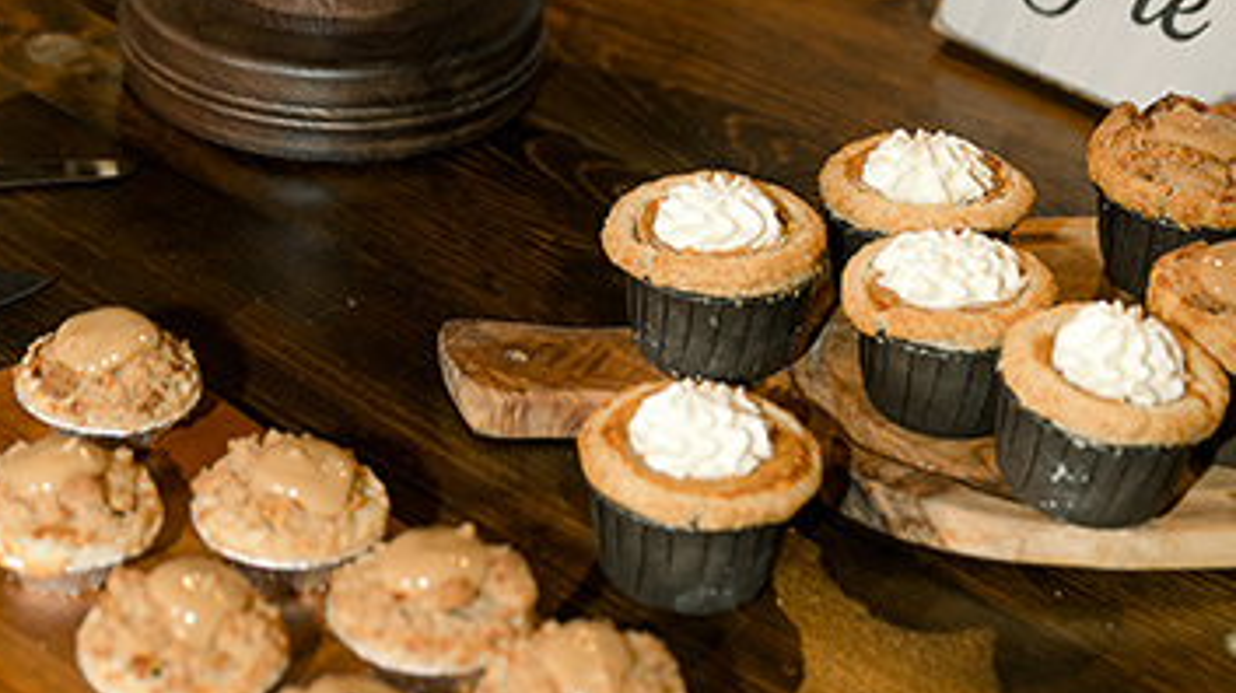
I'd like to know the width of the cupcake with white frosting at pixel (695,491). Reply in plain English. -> 0.07 m or so.
